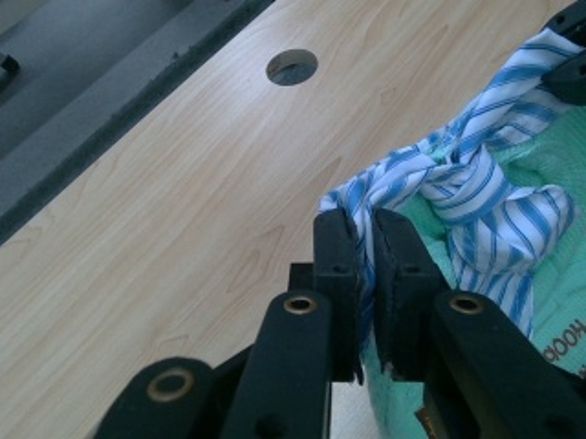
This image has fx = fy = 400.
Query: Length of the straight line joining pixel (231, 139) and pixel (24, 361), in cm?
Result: About 21.7 cm.
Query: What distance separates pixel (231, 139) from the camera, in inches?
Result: Around 13.2 in.
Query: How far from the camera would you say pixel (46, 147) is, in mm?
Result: It's roughly 1176 mm from the lens.
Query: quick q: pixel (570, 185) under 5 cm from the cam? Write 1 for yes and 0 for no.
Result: 0
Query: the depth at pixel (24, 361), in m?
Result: Looks like 0.278 m.
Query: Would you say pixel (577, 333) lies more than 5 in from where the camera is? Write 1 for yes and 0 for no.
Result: 1
